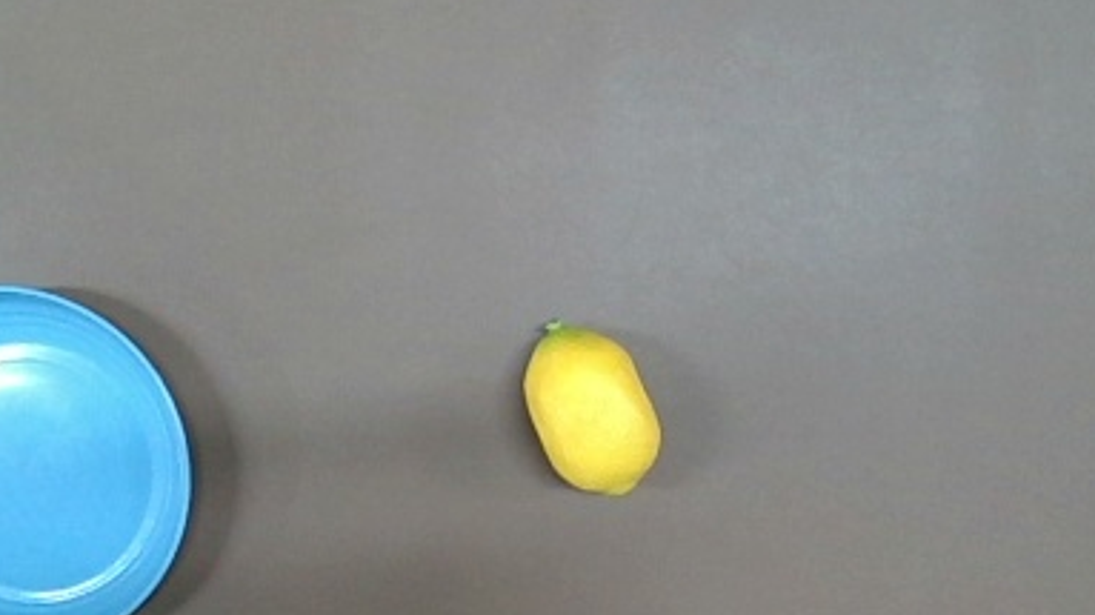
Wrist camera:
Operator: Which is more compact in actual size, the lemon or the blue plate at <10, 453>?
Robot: The lemon
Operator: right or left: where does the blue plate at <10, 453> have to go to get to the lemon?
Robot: Right
